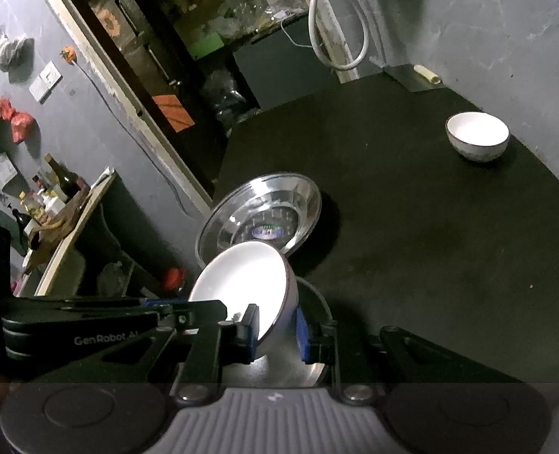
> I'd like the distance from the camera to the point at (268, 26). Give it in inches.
around 44.4 in
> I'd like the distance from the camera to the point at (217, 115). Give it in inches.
around 68.8 in
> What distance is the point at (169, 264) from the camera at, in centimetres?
around 140.3 cm
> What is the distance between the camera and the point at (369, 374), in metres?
around 0.060 m
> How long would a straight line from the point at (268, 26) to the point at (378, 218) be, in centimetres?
around 129.8 cm
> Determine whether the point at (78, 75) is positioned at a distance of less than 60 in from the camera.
yes
